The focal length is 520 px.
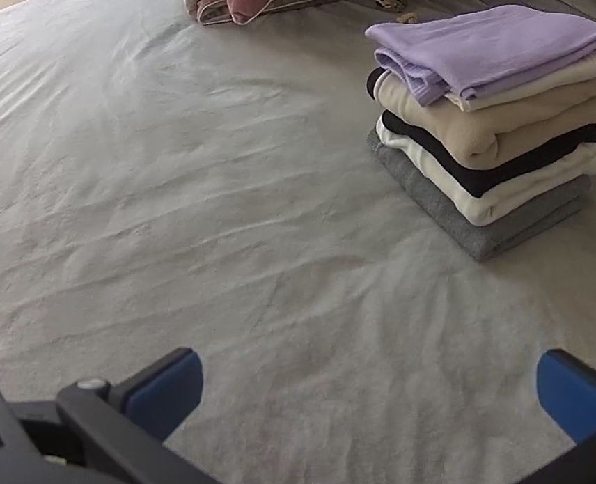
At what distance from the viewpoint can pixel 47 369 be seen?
1.315 feet

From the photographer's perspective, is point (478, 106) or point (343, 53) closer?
point (478, 106)

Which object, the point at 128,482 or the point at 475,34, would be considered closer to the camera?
the point at 128,482

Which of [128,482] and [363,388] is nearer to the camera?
[128,482]

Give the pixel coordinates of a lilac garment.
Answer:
(496, 46)

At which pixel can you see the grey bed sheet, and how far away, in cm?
(95, 192), 56.6 cm

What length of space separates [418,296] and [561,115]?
8.07 inches

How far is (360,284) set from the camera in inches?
17.64

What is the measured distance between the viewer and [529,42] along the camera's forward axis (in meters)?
0.38

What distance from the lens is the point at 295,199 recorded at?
529 mm

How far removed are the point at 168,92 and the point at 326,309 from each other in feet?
1.46

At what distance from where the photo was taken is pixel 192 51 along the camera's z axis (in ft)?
2.67

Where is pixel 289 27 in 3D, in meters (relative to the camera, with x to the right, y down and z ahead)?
(-0.021, -0.368, 0.847)

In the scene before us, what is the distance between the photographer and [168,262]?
482 mm

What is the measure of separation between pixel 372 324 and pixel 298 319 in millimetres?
61

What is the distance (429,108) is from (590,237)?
0.21 metres

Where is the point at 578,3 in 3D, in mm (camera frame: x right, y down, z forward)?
(413, -365, 644)

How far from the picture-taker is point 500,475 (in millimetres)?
309

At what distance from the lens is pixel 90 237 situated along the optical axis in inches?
20.17
